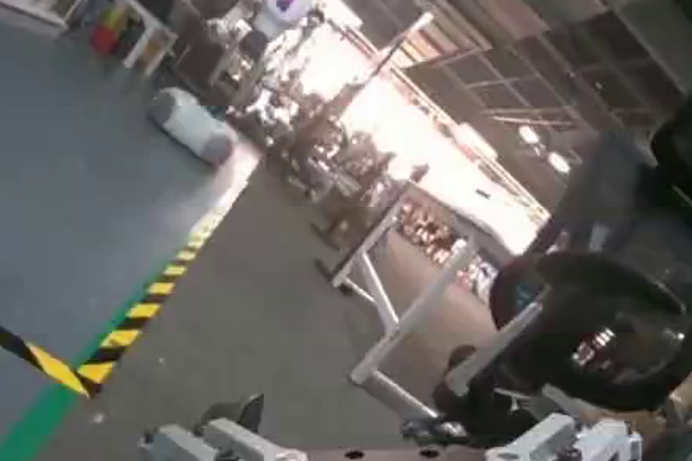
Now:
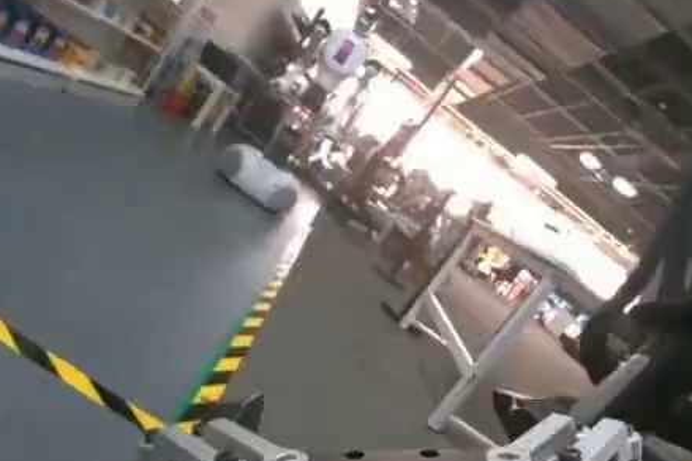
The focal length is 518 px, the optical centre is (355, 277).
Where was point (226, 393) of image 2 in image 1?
[139, 339]
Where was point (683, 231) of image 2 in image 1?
[591, 194]
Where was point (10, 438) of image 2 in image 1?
out of view
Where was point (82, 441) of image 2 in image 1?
out of view
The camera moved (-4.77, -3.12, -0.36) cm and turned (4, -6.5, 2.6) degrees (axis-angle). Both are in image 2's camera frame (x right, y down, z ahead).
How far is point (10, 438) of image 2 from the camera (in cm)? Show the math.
In image 1: out of view, so can't triangulate
Depth ≈ 74.5 cm
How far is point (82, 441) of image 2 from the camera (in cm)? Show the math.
In image 1: out of view, so can't triangulate
Depth ≈ 83.4 cm
